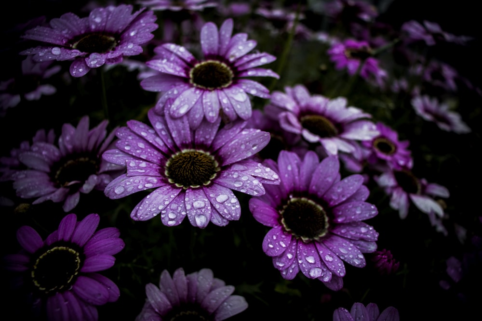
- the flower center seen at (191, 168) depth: 14.0 cm
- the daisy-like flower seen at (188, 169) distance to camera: 13.9 cm
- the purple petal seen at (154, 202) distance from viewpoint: 12.3 cm
